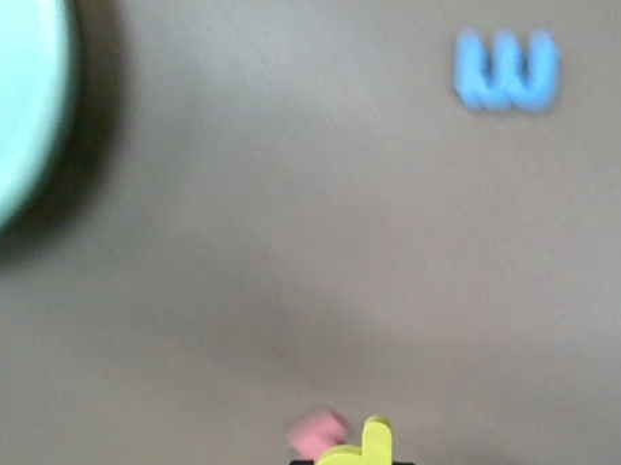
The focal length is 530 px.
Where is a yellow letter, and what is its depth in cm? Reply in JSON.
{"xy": [370, 462], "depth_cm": 15.0}
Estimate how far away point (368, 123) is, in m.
0.224
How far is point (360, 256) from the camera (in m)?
0.233
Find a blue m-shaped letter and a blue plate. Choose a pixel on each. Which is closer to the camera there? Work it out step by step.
Blue m-shaped letter: pixel (521, 82), depth ≈ 20.5 cm
Blue plate: pixel (10, 25), depth ≈ 23.7 cm
Depths: 20.5 < 23.7
Closer: blue m-shaped letter
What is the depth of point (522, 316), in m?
0.226
